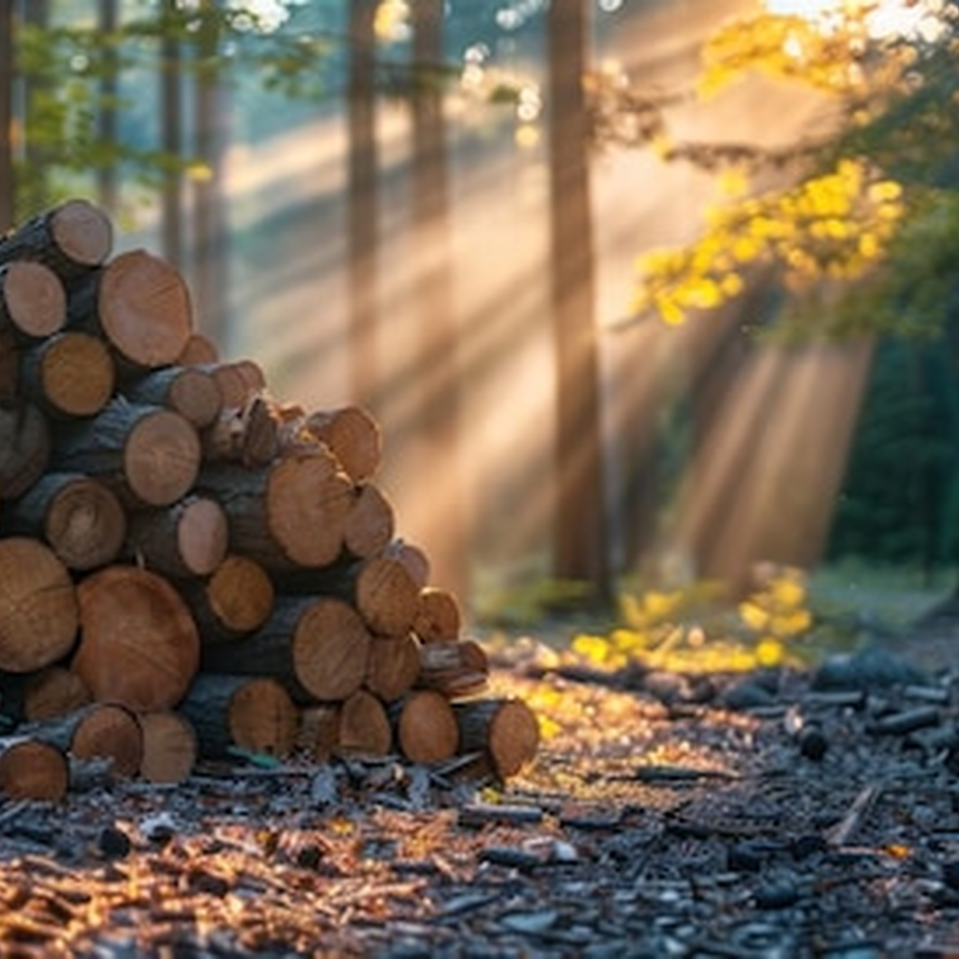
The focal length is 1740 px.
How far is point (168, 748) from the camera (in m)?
7.543
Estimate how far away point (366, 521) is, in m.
8.281
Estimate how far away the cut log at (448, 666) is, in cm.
862.1
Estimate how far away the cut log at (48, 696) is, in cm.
743.8
